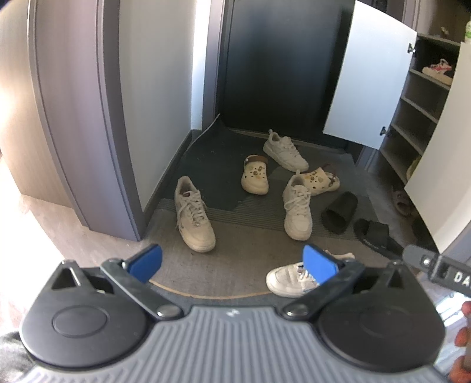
### Approaching the cream sneaker near (296, 196) to sweep it over to the white sneaker near (195, 228): come at it from the left or right, in camera terms?
right

### If the frame were rotated by one half-turn, where would the cream sneaker near (296, 196) sit relative to the white sneaker near (195, 228), left or right?
left

